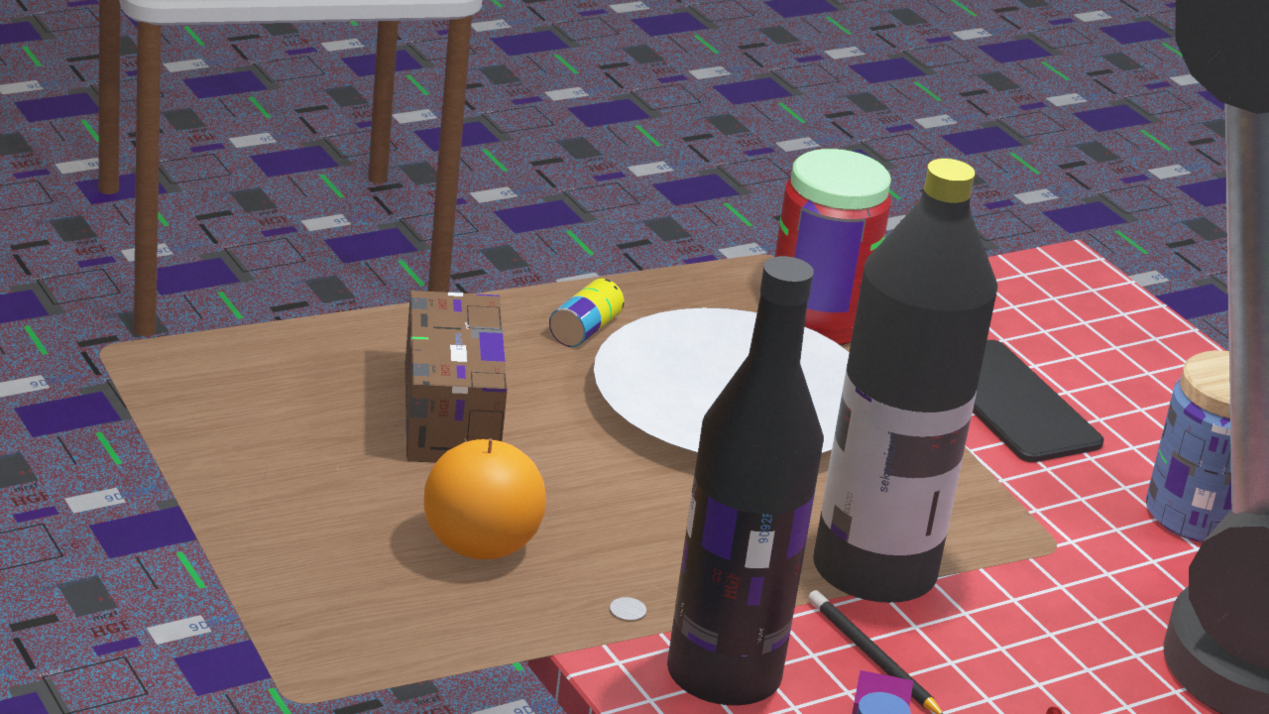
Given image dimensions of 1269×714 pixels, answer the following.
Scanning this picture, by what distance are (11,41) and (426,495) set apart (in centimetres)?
245.8

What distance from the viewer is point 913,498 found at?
5.781 feet

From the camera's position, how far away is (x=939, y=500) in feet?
5.819

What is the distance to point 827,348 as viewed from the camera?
2053 millimetres

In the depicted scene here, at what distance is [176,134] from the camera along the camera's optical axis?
3822 millimetres

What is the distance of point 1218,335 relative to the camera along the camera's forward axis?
11.969 feet

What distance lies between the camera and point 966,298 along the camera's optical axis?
1690mm

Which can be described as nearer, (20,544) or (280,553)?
(280,553)

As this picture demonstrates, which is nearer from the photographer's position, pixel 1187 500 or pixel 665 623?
pixel 665 623

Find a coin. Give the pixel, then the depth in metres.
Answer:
(628,609), 1.764 metres

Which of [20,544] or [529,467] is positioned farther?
[20,544]

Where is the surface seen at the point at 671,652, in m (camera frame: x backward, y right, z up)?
(-1.706, 0.024, -0.191)

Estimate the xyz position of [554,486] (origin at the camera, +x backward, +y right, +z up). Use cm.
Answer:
(-188.3, -5.7, -9.2)

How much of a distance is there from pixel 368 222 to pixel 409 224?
0.058 metres

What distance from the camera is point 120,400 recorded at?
3211 mm

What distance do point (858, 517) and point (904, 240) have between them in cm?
20.2

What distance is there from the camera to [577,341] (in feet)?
6.698

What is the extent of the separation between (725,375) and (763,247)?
5.592 ft
